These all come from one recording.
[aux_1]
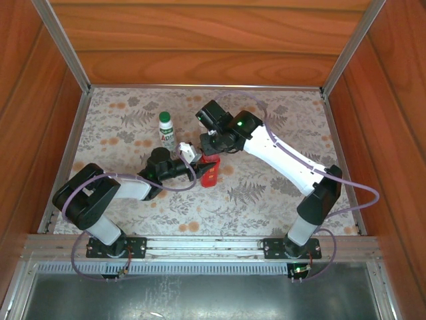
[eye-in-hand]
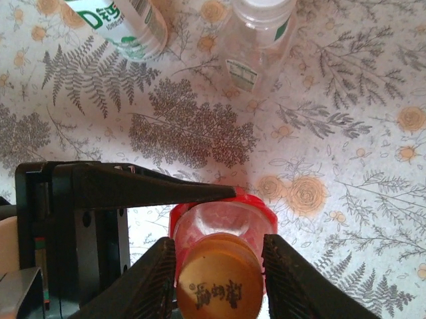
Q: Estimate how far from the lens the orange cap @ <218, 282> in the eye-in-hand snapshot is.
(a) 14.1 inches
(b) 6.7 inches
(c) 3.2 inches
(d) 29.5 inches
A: (c) 3.2 inches
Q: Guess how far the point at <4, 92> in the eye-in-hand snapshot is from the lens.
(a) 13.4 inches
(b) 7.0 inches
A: (a) 13.4 inches
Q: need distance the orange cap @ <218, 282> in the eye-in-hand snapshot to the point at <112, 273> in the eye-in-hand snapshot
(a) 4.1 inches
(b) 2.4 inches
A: (a) 4.1 inches
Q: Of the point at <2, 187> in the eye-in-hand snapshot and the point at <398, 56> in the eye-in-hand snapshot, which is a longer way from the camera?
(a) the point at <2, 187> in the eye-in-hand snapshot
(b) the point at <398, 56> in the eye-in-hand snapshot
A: (a) the point at <2, 187> in the eye-in-hand snapshot
